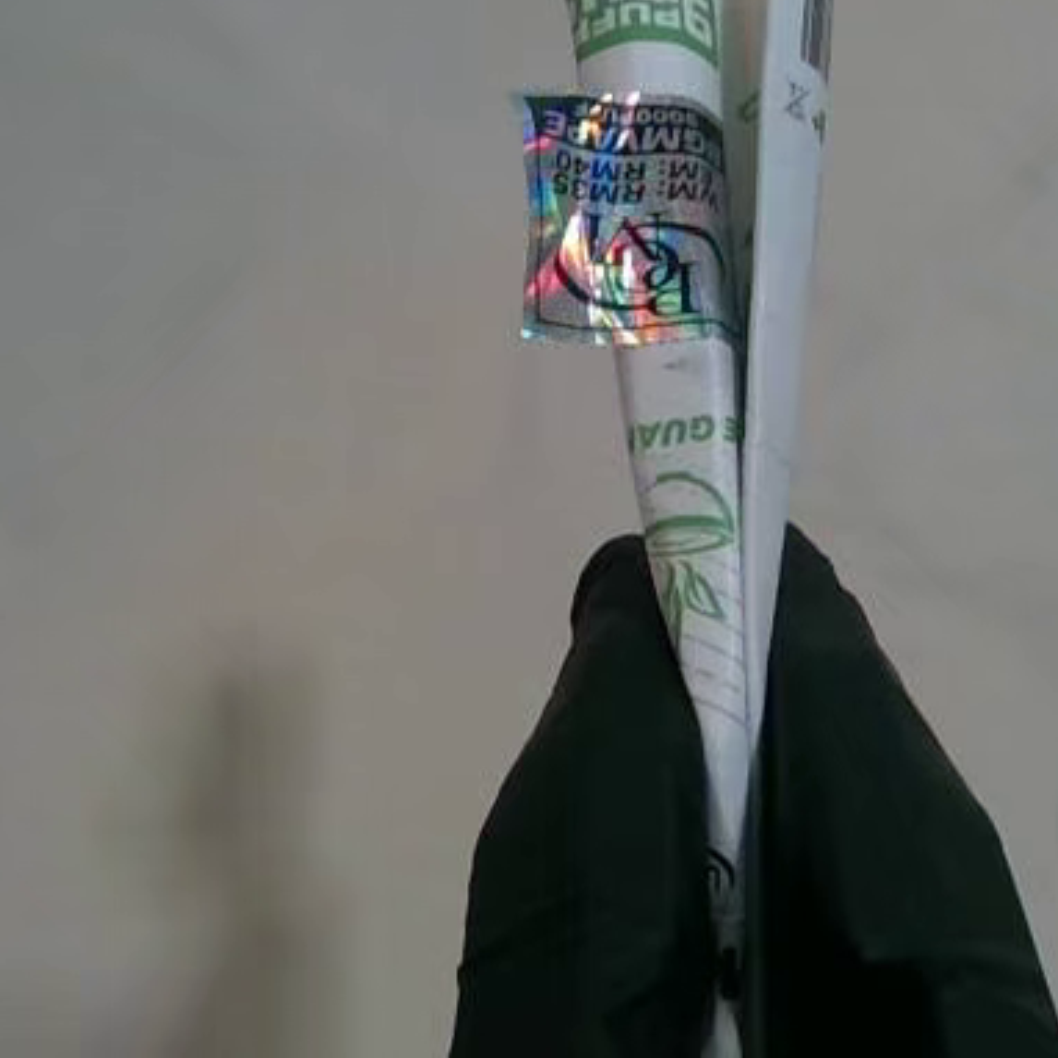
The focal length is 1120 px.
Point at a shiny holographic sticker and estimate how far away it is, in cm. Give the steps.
Position in the image: (627, 186)
Edges: (530, 221), (727, 216)
Apparent size = sqrt((727 - 530)^2 + (221 - 216)^2) = 197 px
Physical size: about 1.6 cm
Distance = focal length * physical size / apparent size = 1120 * 1.6 / 197 = 9.1 cm
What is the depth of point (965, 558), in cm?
38.1
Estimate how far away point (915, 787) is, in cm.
6.6
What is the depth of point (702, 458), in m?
0.081
